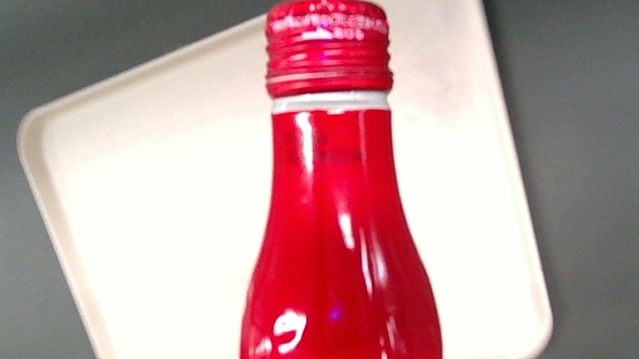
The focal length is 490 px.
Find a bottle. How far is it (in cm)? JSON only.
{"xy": [342, 339], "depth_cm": 10.5}
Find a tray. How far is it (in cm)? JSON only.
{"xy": [146, 165], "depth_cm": 37.3}
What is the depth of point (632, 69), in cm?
28.2
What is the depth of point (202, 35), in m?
0.340
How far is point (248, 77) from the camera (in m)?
0.337
